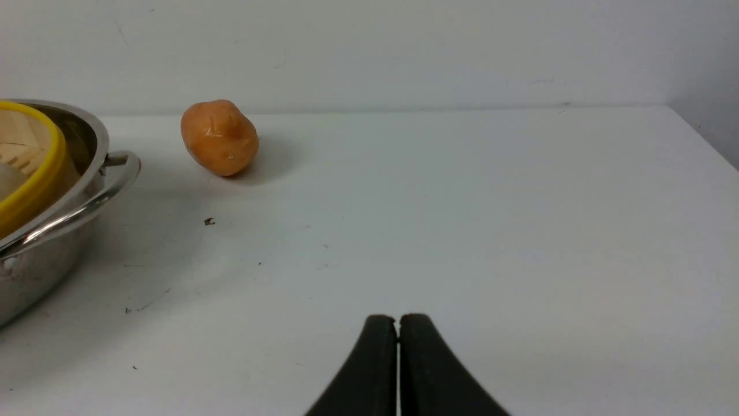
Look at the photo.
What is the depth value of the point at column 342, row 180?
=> 42.6 centimeters
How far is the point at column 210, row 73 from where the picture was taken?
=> 50.1 centimeters
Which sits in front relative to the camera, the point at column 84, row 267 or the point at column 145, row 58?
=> the point at column 84, row 267
